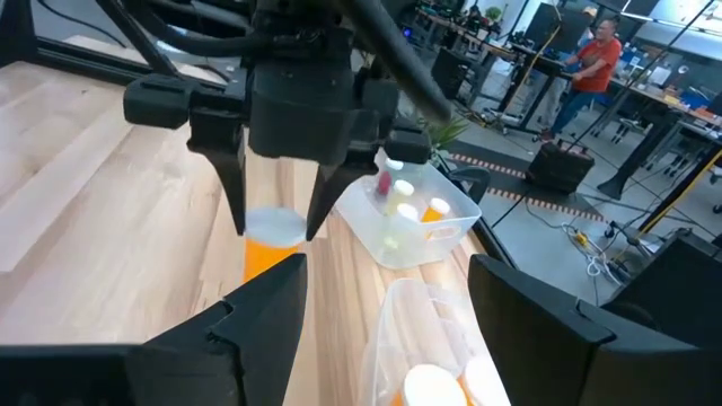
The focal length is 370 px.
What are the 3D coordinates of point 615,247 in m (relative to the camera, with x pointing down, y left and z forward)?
(0.355, -2.117, 2.992)

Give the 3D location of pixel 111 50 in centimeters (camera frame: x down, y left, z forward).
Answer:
(-28.3, 45.5, 66.0)

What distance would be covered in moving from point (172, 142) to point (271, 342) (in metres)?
0.514

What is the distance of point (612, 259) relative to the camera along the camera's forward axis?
9.151ft

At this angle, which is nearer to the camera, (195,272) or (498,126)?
(195,272)

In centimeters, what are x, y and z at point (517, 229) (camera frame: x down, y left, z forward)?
(18.8, -119.0, 274.8)

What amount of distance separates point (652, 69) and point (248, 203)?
514.9cm

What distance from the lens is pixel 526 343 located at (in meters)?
0.076

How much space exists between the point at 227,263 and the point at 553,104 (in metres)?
4.655

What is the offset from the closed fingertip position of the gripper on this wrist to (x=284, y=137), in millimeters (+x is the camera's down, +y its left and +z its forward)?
(-48, 43, 51)

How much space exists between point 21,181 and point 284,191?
276 mm

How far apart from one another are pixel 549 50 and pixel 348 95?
16.012 feet

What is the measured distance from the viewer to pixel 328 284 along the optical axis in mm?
392

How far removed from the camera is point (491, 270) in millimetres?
92

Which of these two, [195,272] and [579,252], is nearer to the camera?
[195,272]

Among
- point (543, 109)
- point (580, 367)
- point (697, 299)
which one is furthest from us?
point (543, 109)

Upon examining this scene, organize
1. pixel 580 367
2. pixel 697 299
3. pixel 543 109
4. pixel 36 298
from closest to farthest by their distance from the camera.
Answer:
pixel 580 367 → pixel 36 298 → pixel 697 299 → pixel 543 109

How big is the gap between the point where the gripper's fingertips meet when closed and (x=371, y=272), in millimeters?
327

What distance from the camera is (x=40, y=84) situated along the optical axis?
1.688 ft

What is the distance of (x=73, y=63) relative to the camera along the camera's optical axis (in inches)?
22.34

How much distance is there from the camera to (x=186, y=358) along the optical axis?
0.045 meters

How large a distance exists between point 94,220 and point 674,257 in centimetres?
236.1

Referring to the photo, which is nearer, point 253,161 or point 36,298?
point 36,298

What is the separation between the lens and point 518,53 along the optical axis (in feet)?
14.054

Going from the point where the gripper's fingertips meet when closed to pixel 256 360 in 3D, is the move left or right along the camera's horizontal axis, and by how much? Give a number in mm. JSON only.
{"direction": "left", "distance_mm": 29}

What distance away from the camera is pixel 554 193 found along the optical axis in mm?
3602

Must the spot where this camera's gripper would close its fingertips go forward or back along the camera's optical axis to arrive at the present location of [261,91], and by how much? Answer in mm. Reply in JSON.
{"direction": "forward", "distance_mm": 42}
